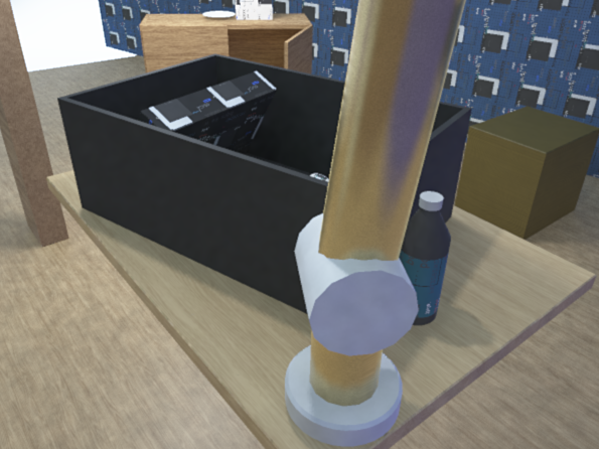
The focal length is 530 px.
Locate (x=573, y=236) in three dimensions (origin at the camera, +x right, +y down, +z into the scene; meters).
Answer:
(1.325, 0.056, 2.557)

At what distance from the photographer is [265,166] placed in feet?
2.316

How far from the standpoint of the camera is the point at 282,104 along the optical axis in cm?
114.3

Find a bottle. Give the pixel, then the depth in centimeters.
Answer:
(426, 255), 70.3 centimeters

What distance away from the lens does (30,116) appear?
214.0 cm

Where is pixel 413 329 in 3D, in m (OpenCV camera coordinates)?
(0.163, 0.150, 0.760)

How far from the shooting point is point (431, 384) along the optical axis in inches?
26.60

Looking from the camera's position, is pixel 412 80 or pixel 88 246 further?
pixel 88 246

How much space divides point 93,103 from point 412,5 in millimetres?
752

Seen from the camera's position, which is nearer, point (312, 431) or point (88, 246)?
point (312, 431)

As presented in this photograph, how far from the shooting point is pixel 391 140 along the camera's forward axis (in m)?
0.436

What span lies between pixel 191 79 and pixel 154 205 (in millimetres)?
389

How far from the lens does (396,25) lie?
0.393m

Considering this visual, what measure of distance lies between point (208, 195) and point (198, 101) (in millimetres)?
225

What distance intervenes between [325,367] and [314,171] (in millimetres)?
649

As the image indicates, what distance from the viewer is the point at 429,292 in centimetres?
73.7

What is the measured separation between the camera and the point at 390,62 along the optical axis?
406 mm

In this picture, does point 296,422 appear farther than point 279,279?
No
